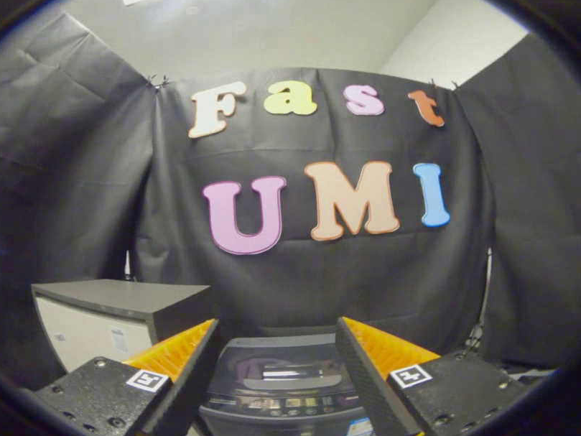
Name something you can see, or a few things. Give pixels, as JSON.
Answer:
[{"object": "top-load washing machine", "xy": [284, 416]}]

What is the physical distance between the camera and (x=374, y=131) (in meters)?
0.771

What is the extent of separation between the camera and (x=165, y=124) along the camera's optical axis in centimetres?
73.3

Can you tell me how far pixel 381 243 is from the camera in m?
0.693

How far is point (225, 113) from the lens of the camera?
2.455ft

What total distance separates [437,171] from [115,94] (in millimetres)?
1226

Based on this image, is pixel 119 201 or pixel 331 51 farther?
pixel 331 51

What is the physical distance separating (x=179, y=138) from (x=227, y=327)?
2.450 feet

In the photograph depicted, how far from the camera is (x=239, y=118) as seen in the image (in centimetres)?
74.6

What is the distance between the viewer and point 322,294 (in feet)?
2.161

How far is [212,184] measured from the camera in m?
0.703

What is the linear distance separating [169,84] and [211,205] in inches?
28.10

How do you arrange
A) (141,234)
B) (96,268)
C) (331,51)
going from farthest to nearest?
(331,51) → (141,234) → (96,268)

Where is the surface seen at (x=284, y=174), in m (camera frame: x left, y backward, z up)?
(0.017, -0.715, 0.153)

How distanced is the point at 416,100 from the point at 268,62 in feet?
4.273

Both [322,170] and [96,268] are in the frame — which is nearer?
[96,268]

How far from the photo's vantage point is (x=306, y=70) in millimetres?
818

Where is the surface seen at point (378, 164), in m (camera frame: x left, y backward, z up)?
(-0.297, -0.741, 0.210)
